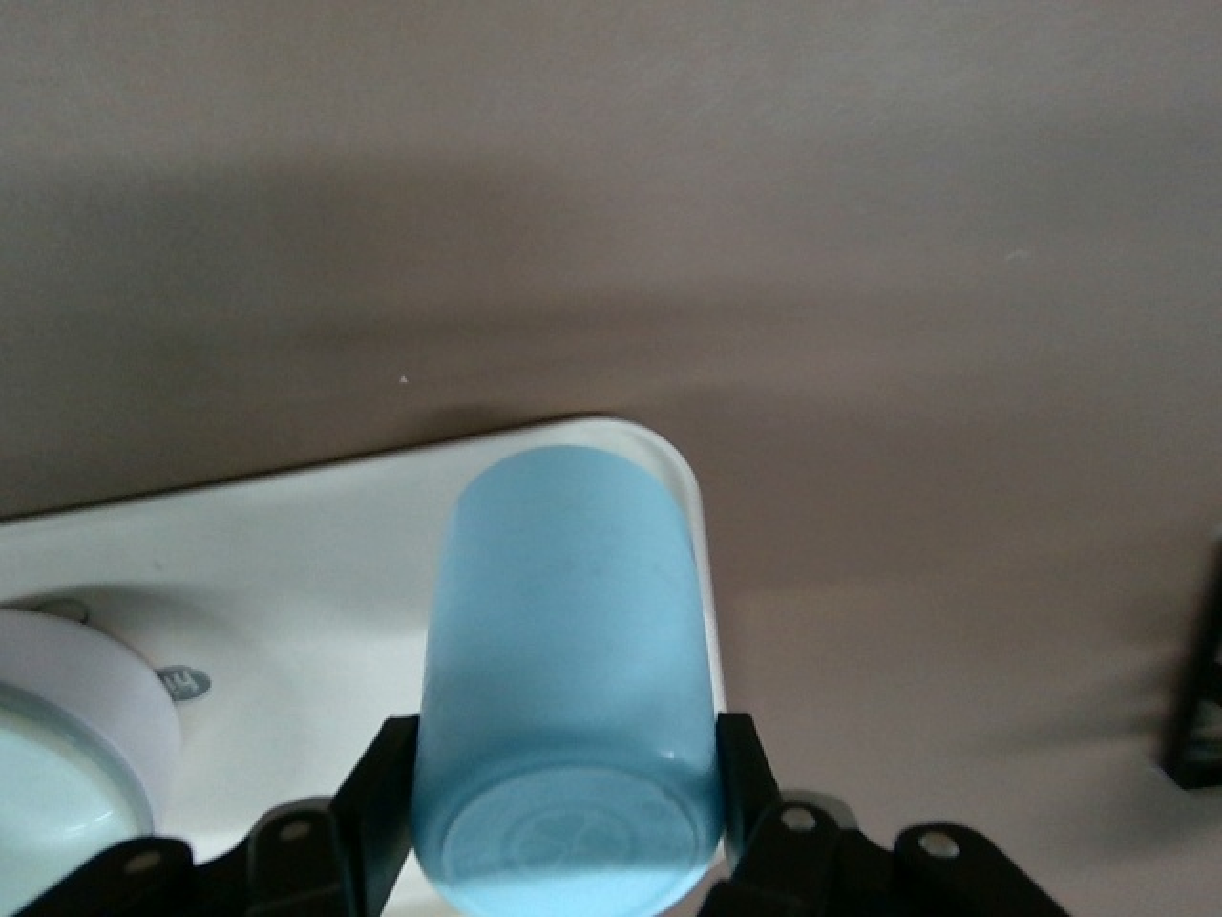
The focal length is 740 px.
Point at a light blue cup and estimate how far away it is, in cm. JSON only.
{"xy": [566, 801], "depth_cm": 12.7}
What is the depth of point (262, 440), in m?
0.240
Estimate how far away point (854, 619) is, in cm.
29.5
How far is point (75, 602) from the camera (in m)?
0.252
